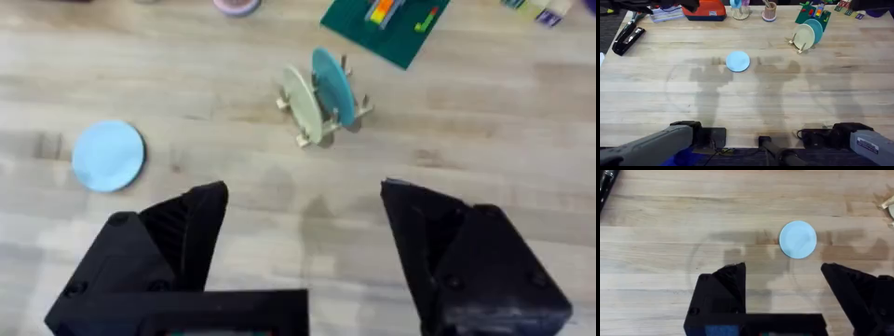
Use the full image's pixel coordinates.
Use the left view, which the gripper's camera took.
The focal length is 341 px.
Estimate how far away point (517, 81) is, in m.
0.523
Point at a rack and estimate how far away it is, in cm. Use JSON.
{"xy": [317, 131], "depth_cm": 45.5}
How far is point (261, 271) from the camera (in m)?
0.498
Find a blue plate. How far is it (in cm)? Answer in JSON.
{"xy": [109, 155], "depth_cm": 53.7}
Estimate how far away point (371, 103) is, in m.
0.519
